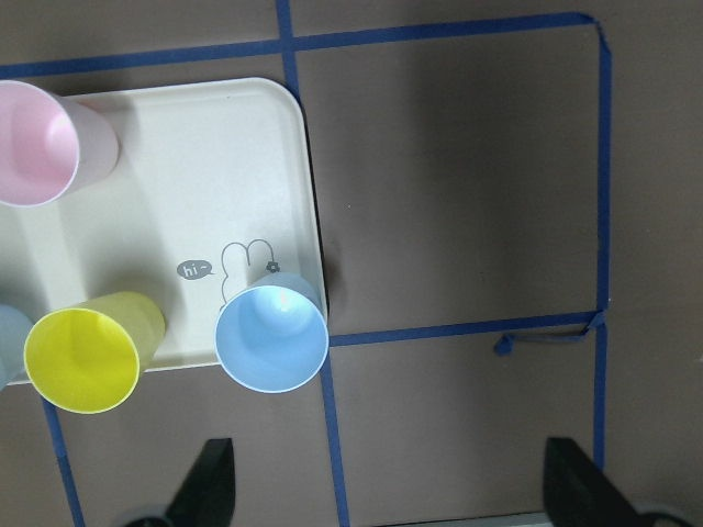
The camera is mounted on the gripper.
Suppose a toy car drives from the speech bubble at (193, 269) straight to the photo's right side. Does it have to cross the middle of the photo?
yes
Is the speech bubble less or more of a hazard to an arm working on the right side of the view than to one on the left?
less
